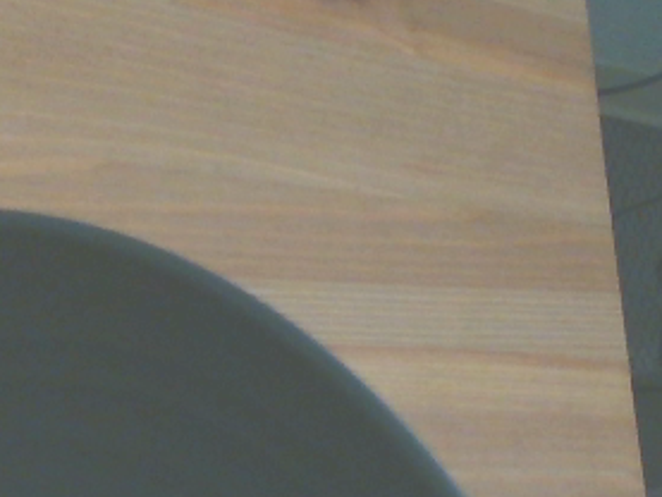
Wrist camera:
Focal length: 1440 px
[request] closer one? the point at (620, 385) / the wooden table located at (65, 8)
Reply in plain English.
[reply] The wooden table located at (65, 8), by the look of it.
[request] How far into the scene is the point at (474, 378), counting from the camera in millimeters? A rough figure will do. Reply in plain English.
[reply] The camera is 450 mm from the point at (474, 378).
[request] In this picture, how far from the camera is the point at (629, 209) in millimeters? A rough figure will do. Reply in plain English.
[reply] 1729 mm or so.
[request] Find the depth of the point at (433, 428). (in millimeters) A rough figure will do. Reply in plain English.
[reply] The point at (433, 428) sits about 434 mm away.
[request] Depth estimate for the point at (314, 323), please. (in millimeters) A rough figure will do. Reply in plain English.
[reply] 413 mm or so.
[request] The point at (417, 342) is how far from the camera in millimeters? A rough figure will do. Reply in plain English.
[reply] About 438 mm.
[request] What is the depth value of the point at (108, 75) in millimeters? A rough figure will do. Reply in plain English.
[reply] Somewhere near 387 mm.
